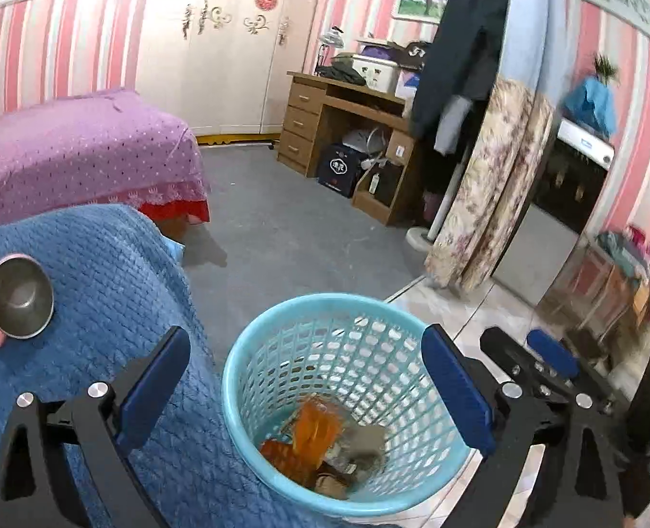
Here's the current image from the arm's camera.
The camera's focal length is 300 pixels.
the blue blanket at column 122, row 279 camera range - 0.27 m
the point at column 273, row 32 depth value - 1.97 m
